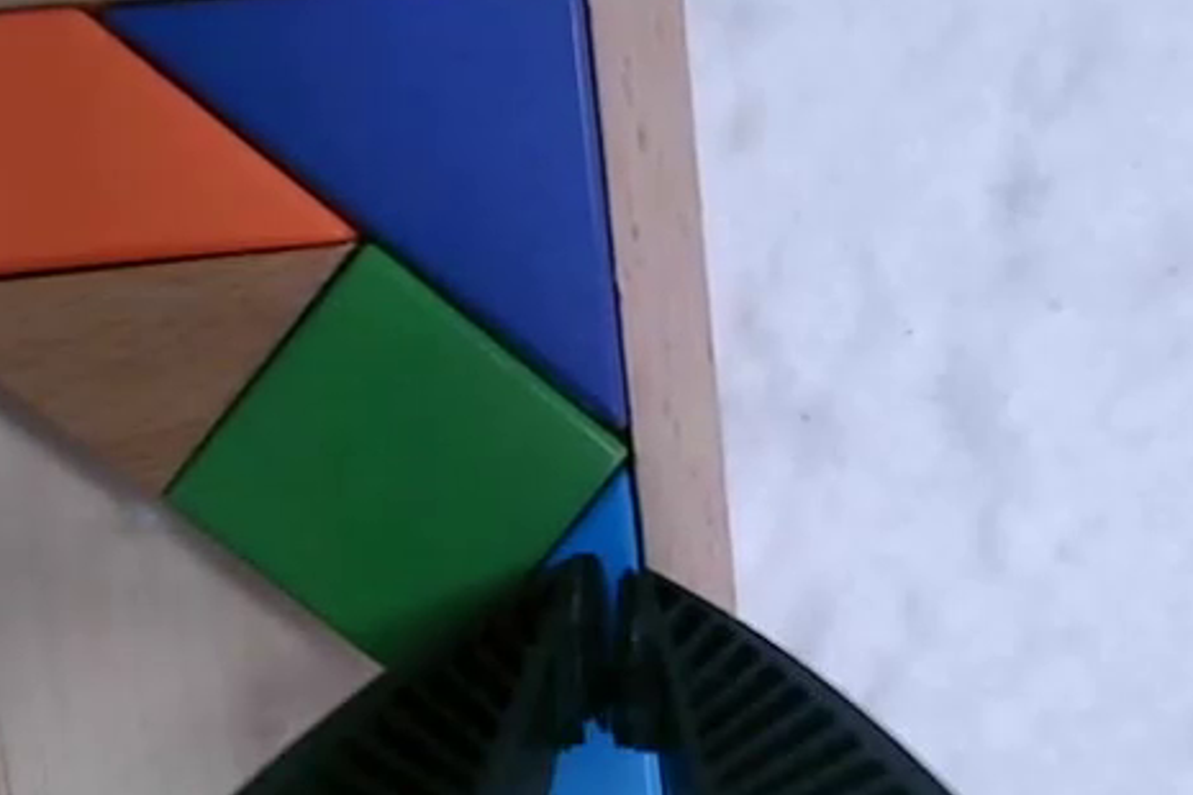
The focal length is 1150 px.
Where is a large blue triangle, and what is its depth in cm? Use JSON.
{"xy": [437, 126], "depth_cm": 12.5}
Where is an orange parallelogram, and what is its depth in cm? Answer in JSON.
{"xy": [32, 137], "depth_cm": 11.8}
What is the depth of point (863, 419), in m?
0.14
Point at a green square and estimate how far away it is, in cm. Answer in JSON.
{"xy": [398, 473], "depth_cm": 12.9}
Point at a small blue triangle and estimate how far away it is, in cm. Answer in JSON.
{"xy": [622, 775], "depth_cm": 13.6}
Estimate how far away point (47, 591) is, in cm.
13.5
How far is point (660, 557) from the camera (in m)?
0.14
